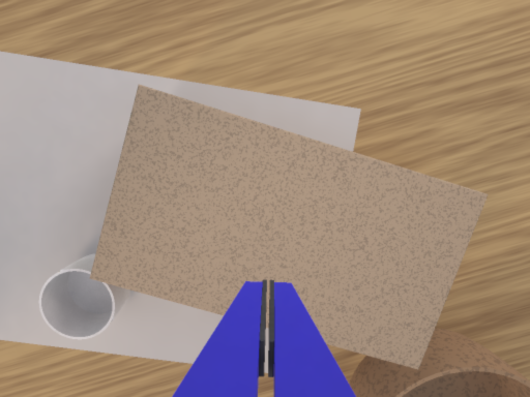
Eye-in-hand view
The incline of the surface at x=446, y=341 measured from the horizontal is 85°.
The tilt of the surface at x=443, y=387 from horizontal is 0°.
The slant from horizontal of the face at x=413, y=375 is 90°.
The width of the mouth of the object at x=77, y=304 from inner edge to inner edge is 5.0cm.
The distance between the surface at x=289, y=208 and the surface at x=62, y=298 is 19.9cm.
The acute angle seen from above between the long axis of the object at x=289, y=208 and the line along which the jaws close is 16°.
